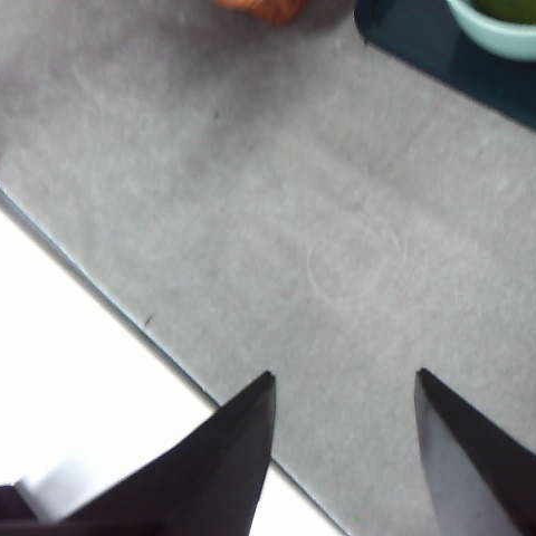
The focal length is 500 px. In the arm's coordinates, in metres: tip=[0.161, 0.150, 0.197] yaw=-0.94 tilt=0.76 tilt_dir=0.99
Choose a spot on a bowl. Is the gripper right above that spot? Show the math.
Bowl: pixel (508, 39)
Spot straight below the gripper: (442, 418)
Gap right in the picture ~ 0.054 m
Gap up in the picture ~ 0.198 m
Picture right, in the arm's axes = (cos(yaw), sin(yaw)) = (cos(-0.94), sin(-0.94)) = (0.590, -0.808)
Picture up, in the arm's axes = (-sin(yaw), cos(yaw)) = (0.808, 0.590)
Move = gap right * picture right + gap up * picture up = 0.054 * (0.590, -0.808) + 0.198 * (0.808, 0.590) = (0.192, 0.073) m
Target = tip + move = (0.161, 0.150) + (0.192, 0.073) = (0.353, 0.223) m
Distance to move = sqrt(0.192**2 + 0.073**2) = 0.205 m
Lined up (within 0.02 m)? 0.205 >= 0.02, so no
